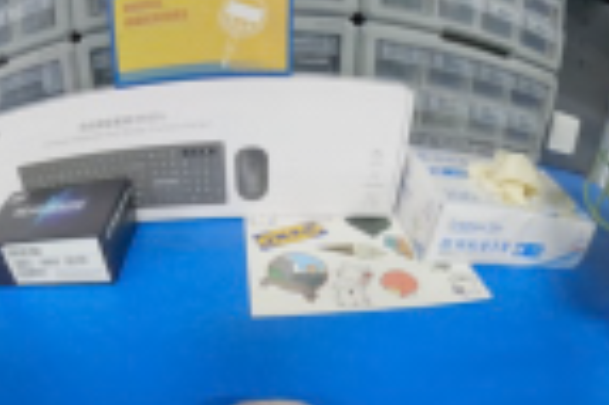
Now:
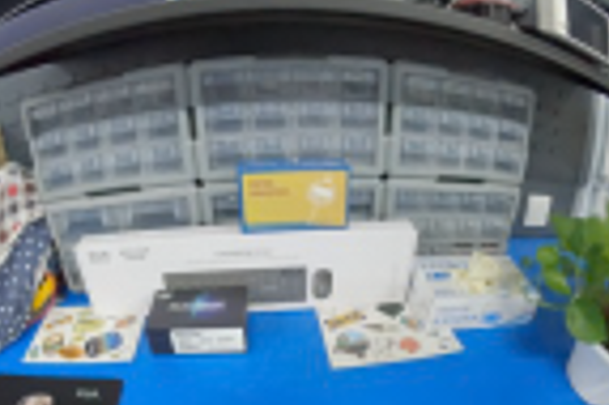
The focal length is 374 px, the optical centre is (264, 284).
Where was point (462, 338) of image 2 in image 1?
[486, 279]
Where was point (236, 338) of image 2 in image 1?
[92, 258]
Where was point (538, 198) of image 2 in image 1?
[565, 117]
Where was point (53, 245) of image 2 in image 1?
out of view
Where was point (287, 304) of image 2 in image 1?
[197, 209]
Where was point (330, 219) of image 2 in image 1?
[260, 59]
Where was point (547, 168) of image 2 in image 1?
[574, 83]
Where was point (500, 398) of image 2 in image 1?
[554, 388]
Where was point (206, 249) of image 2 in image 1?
[67, 120]
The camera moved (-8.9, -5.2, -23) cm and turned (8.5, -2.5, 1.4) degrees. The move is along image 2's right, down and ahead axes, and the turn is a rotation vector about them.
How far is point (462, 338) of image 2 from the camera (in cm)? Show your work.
Match in image 1: (486, 279)
Lens distortion: too large to triangulate
Depth by eye ≈ 52.5 cm
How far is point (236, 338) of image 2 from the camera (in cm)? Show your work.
Match in image 1: (92, 258)
Lens distortion: too large to triangulate
Depth by eye ≈ 51.8 cm
